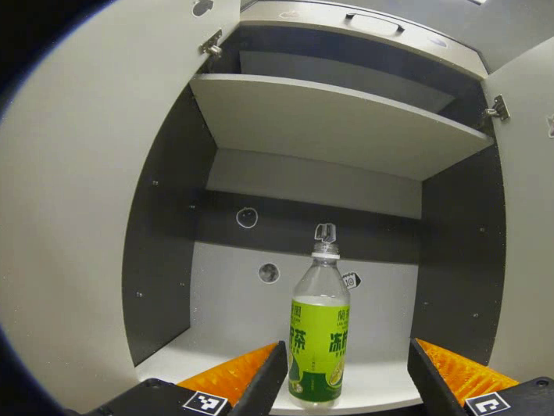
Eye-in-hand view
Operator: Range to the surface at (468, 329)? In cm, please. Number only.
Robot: 25.6
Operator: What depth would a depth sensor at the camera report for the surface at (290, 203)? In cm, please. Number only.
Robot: 49.2
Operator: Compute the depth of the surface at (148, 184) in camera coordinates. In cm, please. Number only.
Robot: 27.0
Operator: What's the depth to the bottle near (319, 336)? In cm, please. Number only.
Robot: 19.9
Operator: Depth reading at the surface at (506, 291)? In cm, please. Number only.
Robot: 20.0
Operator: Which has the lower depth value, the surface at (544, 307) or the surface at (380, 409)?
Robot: surface at (544, 307)
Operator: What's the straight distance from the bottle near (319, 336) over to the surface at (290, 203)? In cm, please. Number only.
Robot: 32.6
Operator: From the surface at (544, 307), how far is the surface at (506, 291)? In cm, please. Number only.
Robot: 7.0
